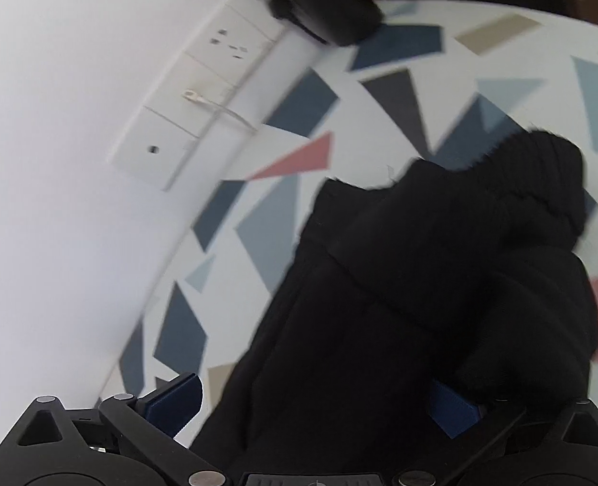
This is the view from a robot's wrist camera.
Operator: Going by depth from the camera, is the dark container at (325, 0) the nearer one relative to the wall socket at (195, 101)? Format: JSON
Robot: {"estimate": true}
Operator: In this image, is point (255, 42) over 930 mm away from the camera? Format: JSON
Robot: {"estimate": false}
Operator: Compute the depth of point (573, 124) in camera coordinates. (in millimetres) Format: JSON
Robot: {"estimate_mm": 197}
Operator: What's the camera's distance to point (169, 178), in millimetres? Format: JSON
Robot: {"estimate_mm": 450}
Operator: I want to know how far point (456, 120) is from the camera. (in millimetres) Format: JSON
Robot: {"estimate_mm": 272}
Operator: Distance of point (304, 161) from the lens, in millimetres? Format: JSON
Robot: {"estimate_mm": 384}
